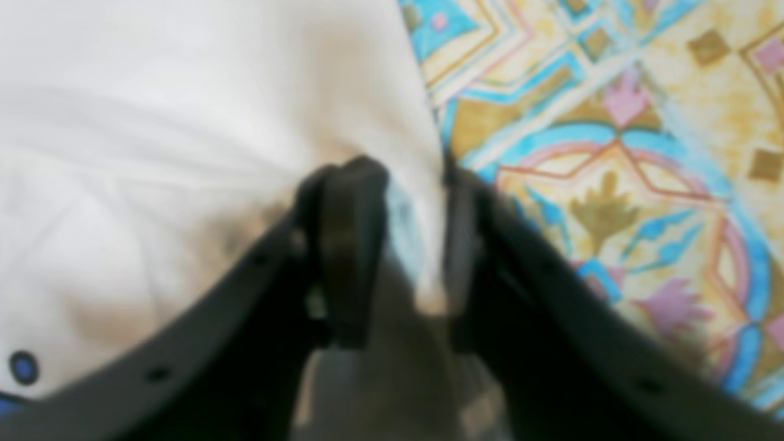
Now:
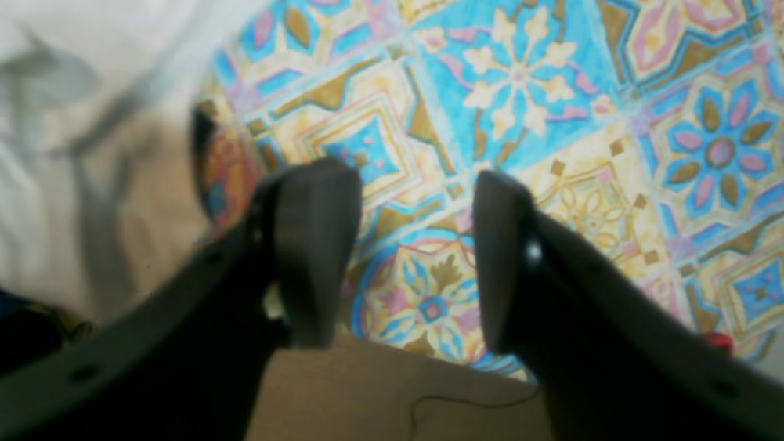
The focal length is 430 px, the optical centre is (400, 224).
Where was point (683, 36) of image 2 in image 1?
out of view
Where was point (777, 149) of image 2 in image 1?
out of view
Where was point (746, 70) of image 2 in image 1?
out of view
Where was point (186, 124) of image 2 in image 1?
out of view
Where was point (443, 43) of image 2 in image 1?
out of view
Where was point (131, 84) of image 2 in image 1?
out of view
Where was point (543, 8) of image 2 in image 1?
out of view
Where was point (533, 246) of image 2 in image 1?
on the gripper
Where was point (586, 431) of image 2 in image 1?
on the gripper
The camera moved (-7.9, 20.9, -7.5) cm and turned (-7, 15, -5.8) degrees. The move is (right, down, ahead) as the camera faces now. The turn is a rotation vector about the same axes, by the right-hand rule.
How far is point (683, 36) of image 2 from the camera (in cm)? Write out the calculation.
In image 1: out of view, so can't triangulate
Depth by eye ≈ 22.4 cm
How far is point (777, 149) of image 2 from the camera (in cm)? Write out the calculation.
In image 1: out of view, so can't triangulate
Depth by eye ≈ 24.4 cm
